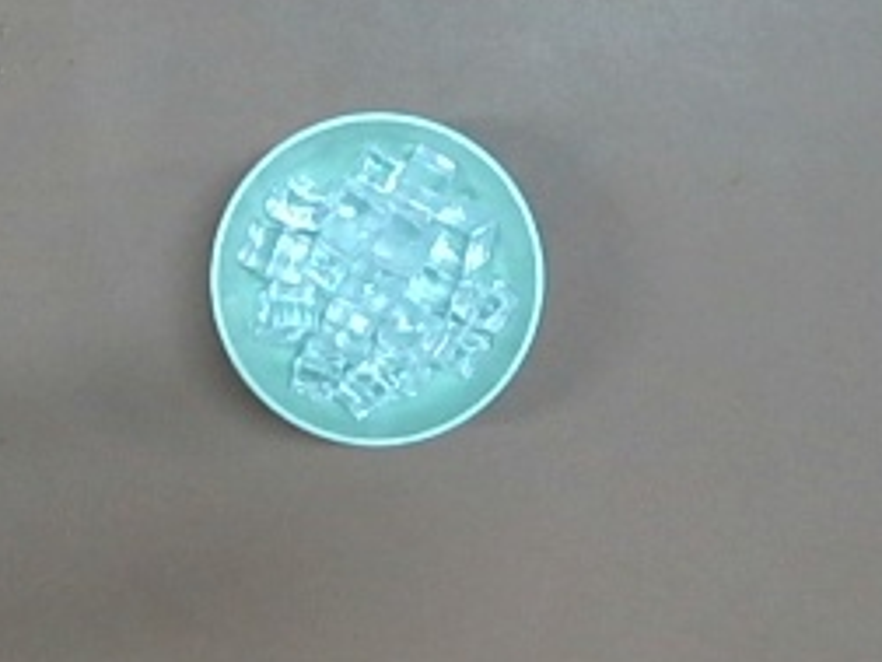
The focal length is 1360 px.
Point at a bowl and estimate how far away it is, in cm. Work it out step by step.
Pixel: (376, 278)
Edges: (208, 280), (544, 280)
Size in the image = 544 - 208 = 336 px
Actual size ≈ 13.7 cm
Distance = focal length × actual size / size in the image = 1360 × 13.7 / 336 = 55.5 cm
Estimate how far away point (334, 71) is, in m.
0.580
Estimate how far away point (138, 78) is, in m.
0.581
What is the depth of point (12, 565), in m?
0.625
